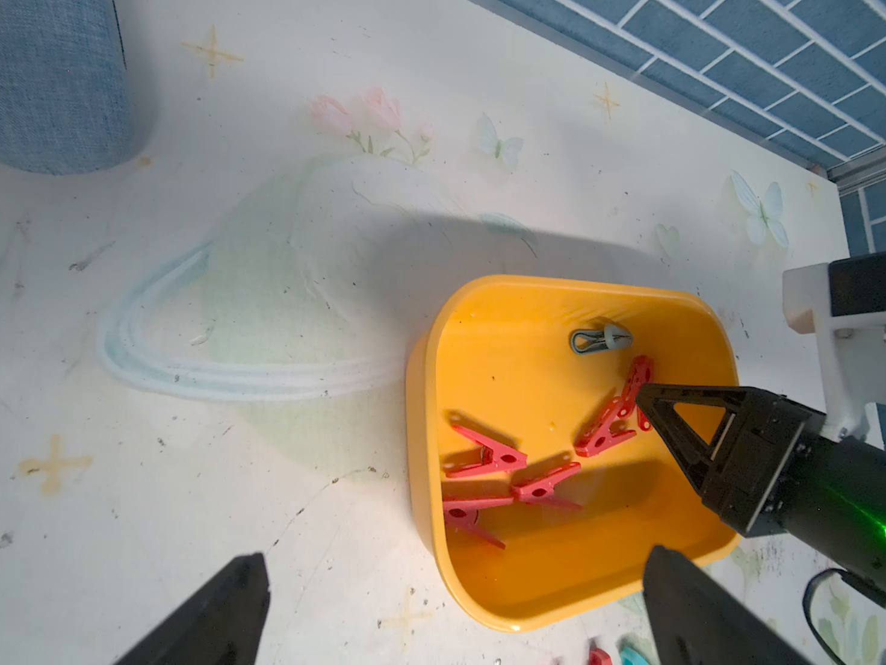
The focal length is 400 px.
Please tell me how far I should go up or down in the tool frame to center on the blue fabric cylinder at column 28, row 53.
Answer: 10.7 centimetres up.
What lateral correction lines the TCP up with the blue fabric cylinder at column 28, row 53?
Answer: 17.7 centimetres left.
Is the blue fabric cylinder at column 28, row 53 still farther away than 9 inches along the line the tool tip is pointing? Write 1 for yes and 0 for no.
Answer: 0
